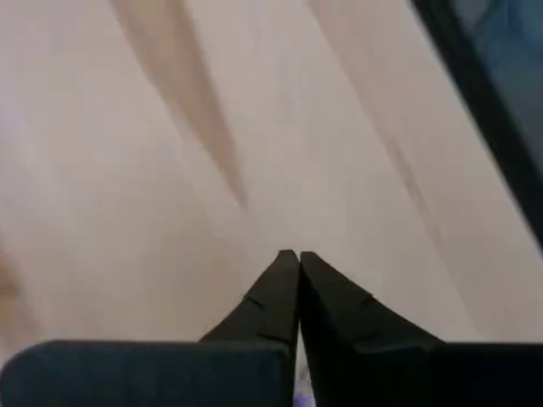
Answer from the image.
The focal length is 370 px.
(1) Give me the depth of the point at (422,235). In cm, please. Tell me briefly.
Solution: From where the picture was taken, the point at (422,235) is about 16.9 cm away.
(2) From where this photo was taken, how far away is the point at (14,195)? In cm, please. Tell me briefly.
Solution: From the viewpoint of this photo, the point at (14,195) is 13.5 cm away.
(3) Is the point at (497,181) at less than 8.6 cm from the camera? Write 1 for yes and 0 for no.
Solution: 0
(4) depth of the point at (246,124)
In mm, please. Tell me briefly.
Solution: Measured from the camera, the point at (246,124) is 158 mm away.
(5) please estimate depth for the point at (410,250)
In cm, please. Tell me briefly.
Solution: The depth of the point at (410,250) is 16.7 cm.
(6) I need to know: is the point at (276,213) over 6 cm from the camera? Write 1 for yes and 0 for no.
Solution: 1
